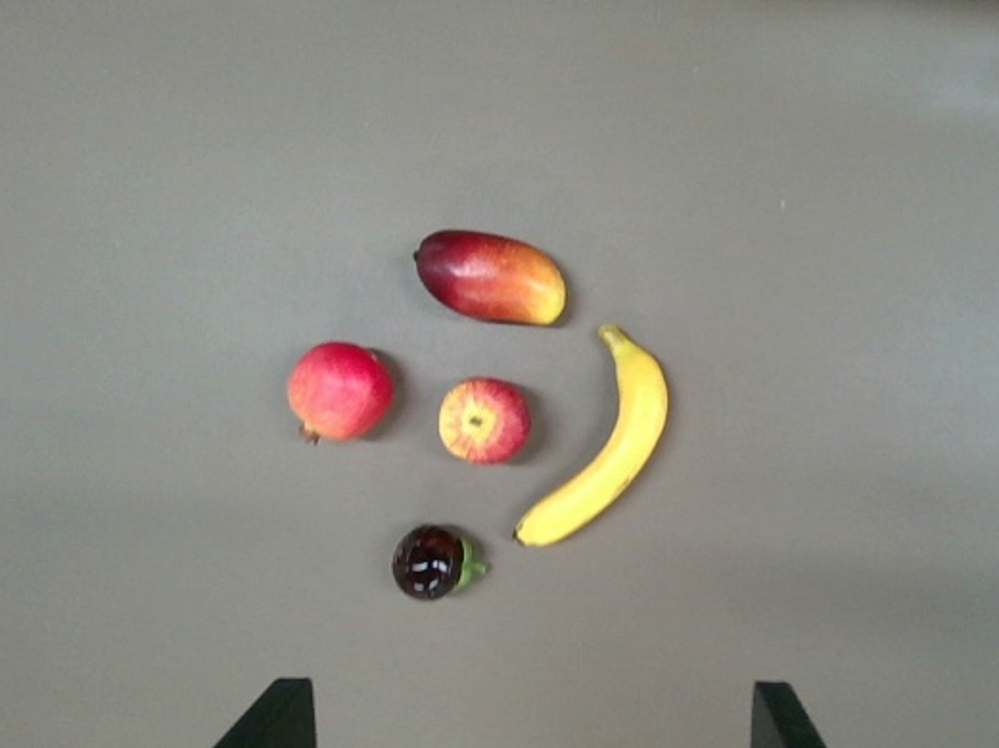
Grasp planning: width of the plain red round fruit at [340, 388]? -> The plain red round fruit at [340, 388] measures 3.1in across.
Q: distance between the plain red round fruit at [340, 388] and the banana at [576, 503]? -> The plain red round fruit at [340, 388] and the banana at [576, 503] sit about 8.0in from each other.
